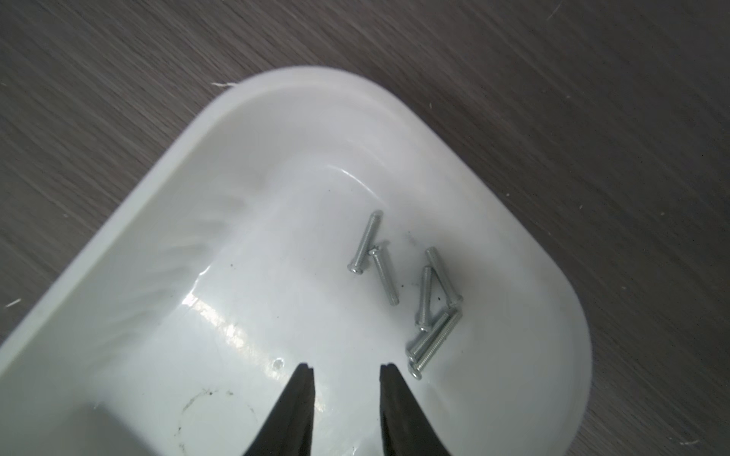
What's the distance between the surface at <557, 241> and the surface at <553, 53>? about 10.1 cm
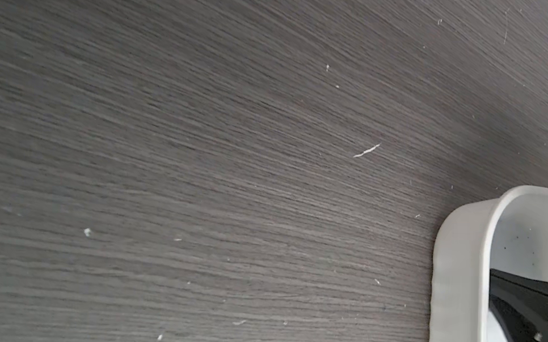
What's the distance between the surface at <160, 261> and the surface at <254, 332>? about 6.1 cm
